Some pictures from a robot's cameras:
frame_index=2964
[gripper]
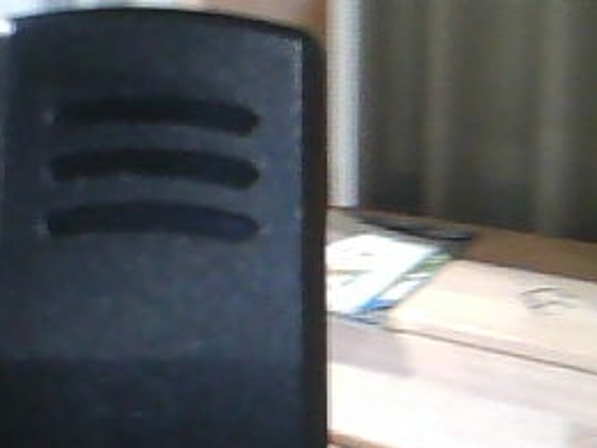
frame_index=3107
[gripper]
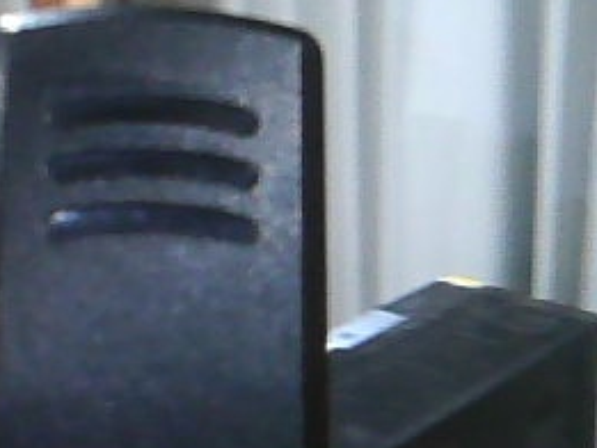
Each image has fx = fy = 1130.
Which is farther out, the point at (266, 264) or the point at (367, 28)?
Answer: the point at (367, 28)
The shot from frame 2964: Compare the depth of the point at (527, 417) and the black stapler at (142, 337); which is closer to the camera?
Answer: the black stapler at (142, 337)
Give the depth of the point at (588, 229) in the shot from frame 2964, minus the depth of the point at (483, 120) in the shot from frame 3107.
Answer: -1.2 ft
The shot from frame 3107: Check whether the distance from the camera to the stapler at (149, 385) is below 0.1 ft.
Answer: no
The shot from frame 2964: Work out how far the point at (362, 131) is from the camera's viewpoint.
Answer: 5.0 ft
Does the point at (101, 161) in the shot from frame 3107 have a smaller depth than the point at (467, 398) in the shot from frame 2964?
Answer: yes
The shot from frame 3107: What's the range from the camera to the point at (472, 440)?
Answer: 4.3 ft
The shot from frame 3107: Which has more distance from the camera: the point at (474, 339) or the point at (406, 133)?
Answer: the point at (406, 133)
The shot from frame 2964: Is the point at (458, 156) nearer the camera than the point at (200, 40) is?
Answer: no
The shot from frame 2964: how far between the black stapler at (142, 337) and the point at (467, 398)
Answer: 3.4 ft
